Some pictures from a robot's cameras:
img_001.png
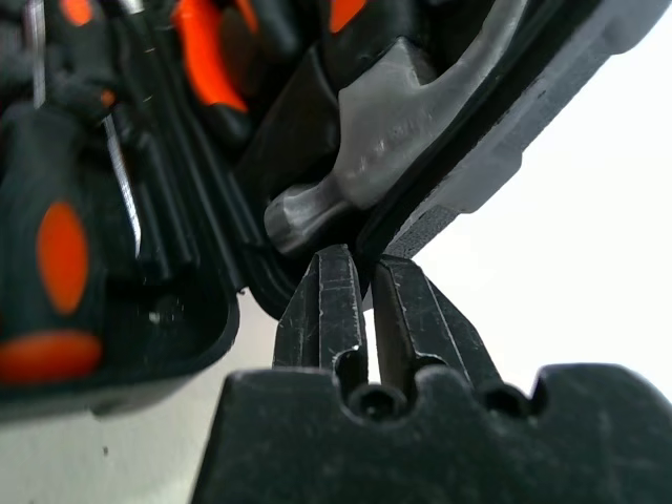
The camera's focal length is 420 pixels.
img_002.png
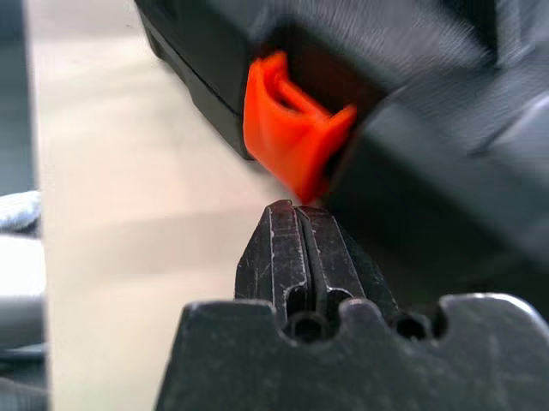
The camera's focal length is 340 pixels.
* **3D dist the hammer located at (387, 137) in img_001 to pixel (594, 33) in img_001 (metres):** 0.048
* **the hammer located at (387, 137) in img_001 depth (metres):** 0.107
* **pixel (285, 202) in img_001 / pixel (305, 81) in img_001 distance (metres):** 0.040
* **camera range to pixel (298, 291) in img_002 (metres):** 0.062
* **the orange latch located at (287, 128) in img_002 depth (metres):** 0.086
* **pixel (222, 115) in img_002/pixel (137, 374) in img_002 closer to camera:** pixel (137, 374) in img_002
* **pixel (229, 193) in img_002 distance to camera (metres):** 0.122
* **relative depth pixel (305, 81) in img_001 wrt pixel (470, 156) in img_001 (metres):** 0.045
